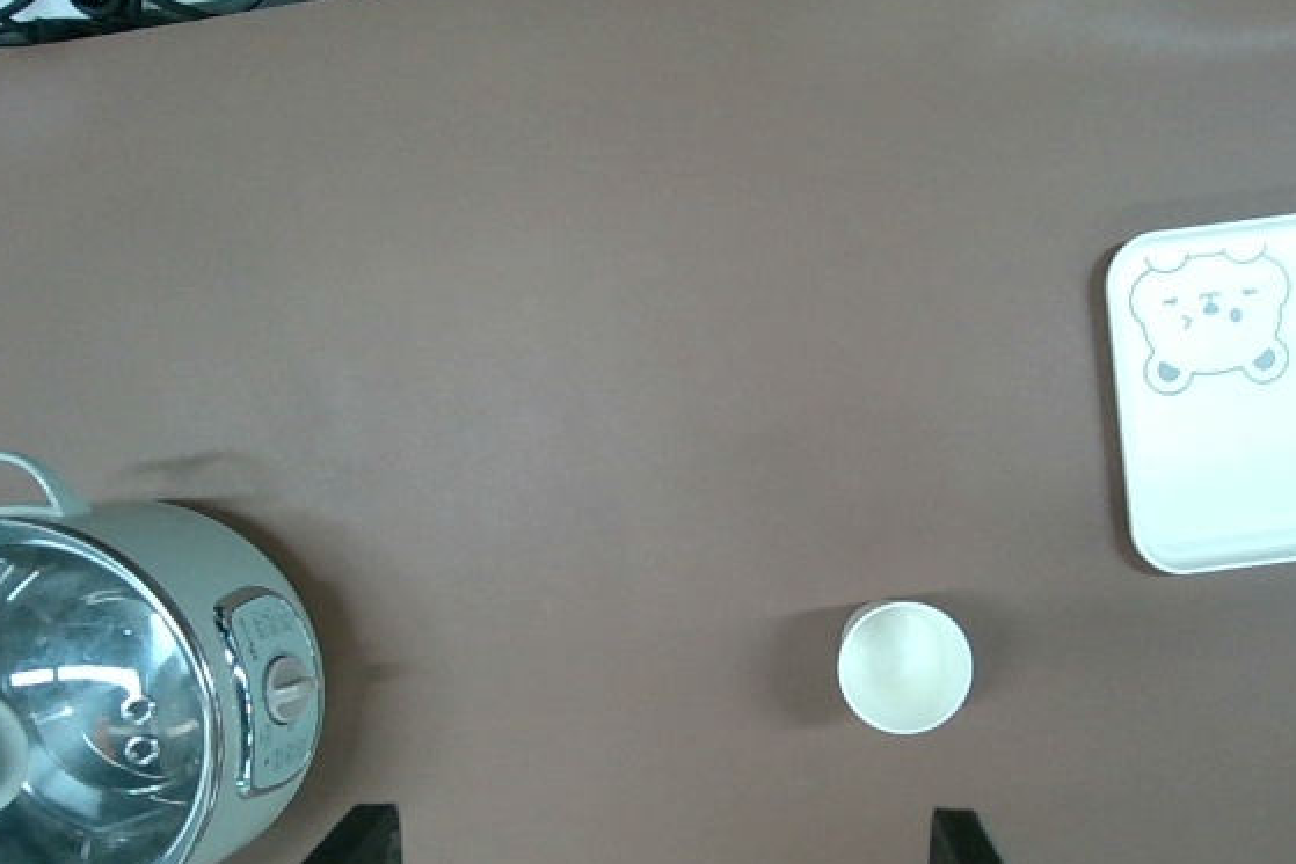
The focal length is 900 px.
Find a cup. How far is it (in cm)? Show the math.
Location: (903, 652)
Edge pixels: (838, 667), (972, 667)
Span in pixels = 972 - 838 = 134 px
Real span ~ 7.8 cm
Depth = focal length * real span / span in pixels = 900 * 7.8 / 134 = 52.4 cm
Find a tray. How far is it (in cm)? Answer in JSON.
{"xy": [1283, 346], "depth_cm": 57.9}
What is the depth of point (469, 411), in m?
0.60
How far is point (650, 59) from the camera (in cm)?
58.8
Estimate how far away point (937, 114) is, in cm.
58.2
